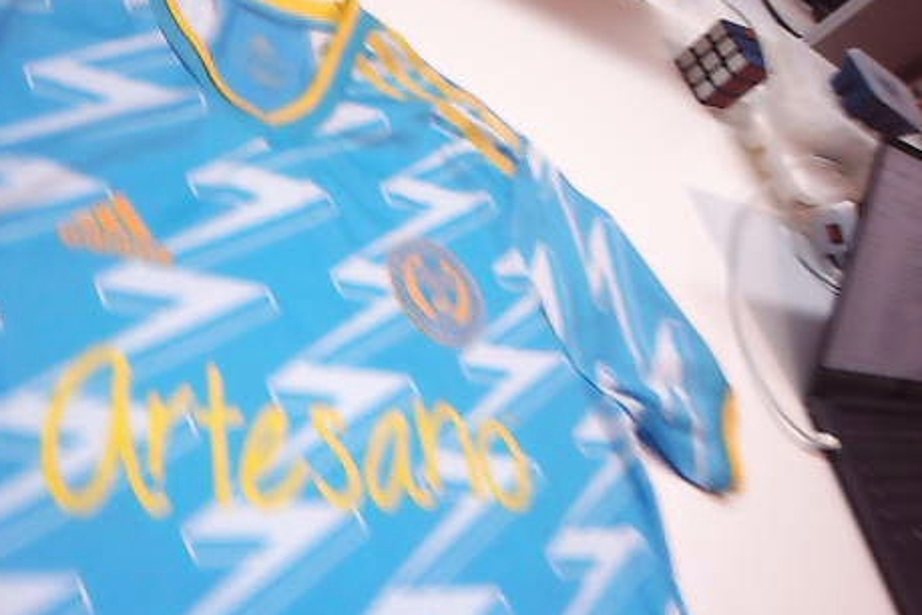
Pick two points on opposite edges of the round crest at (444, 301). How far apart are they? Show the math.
Real size ≈ 7.2 cm
Opposite edges: (400, 243), (473, 339)
Size in the image = √((473 − 400)² + (339 − 243)²) = 121 px
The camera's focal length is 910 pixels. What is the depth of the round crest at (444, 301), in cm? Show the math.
Distance = focal length × real size / size in the image = 910 × 7.2 / 121 = 54.1 cm
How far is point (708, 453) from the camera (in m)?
0.638
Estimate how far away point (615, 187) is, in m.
0.737
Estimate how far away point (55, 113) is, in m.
0.426
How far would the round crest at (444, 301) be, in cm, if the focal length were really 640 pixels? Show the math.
Distance = focal length × real size / size in the image = 640 × 7.2 / 121 = 38.1 cm
